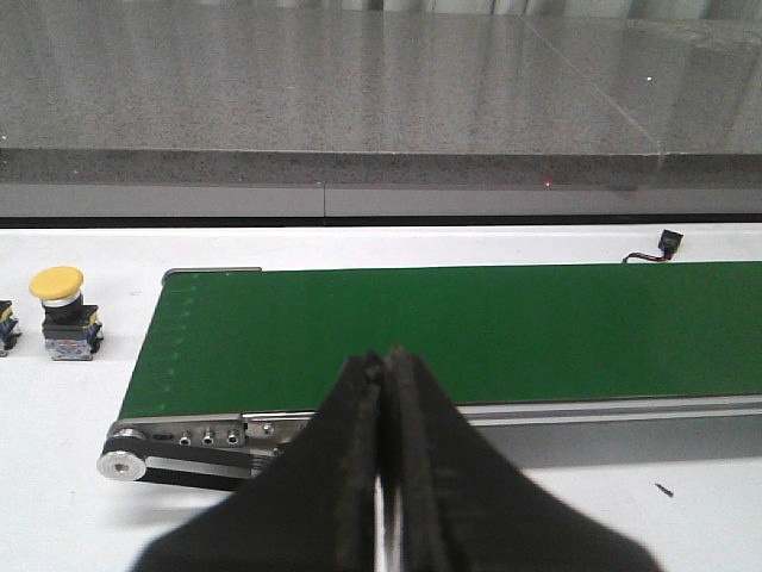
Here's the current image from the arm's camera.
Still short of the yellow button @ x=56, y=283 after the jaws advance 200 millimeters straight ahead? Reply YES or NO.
YES
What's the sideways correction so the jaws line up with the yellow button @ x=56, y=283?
Probably 247 millimeters left.
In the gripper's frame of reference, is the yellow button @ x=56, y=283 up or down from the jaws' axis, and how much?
Shift 104 millimeters down.
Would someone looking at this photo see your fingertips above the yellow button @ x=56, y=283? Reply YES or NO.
NO.
